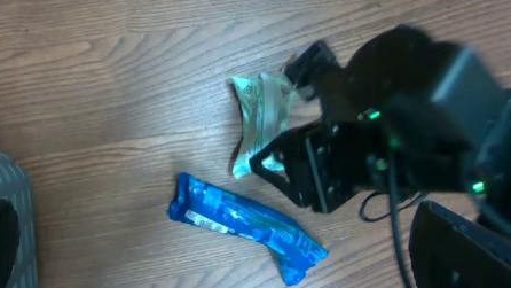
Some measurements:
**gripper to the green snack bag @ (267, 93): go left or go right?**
Right.

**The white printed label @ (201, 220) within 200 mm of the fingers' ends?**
No.

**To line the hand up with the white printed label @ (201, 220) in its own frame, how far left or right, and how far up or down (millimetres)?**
Left: 9 mm and down: 232 mm.

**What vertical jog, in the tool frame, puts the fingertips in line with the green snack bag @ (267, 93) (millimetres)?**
Down: 125 mm.

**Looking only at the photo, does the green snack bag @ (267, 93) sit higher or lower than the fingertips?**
Higher.

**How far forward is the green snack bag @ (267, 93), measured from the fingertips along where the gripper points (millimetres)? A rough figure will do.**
320 mm.

